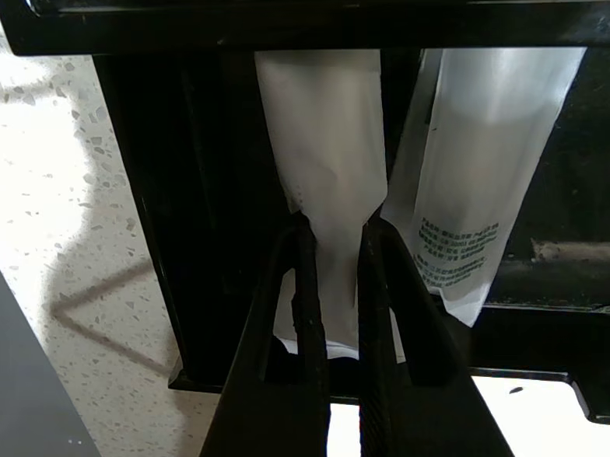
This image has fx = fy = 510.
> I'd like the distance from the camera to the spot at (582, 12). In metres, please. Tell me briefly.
In this image, the depth of the spot at (582, 12) is roughly 0.082 metres.
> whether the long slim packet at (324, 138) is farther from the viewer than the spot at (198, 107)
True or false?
false
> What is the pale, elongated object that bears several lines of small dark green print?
A slim packet or wrapper
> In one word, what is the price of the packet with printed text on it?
Indeterminable
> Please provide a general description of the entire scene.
Two black gripper fingers extend over a dark container and are positioned around a long, pale wrapper. Another pale wrapper with small printed text lies to the right. A light speckled surface is visible beyond the container on the left.
